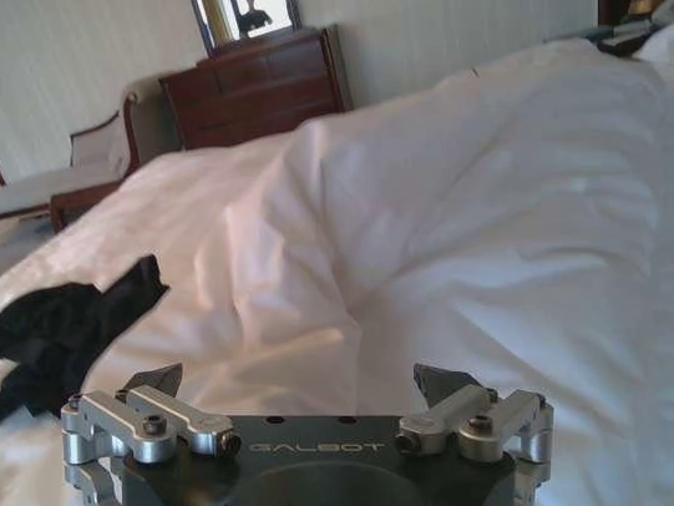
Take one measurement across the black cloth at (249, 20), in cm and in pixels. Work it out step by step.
Actual size ≈ 21.7 cm
Edges: (238, 26), (266, 14)
Apparent size = sqrt((266 - 238)^2 + (26 - 14)^2) = 30 px
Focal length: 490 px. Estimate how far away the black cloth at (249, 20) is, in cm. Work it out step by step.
Distance = focal length * actual size / apparent size = 490 * 21.7 / 30 = 354.4 cm
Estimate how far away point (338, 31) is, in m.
3.316
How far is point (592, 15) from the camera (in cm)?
295.1
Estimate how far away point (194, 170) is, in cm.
153.4
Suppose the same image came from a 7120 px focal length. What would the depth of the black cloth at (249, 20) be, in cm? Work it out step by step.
Distance = focal length * actual size / apparent size = 7120 * 21.7 / 30 = 5150.1 cm
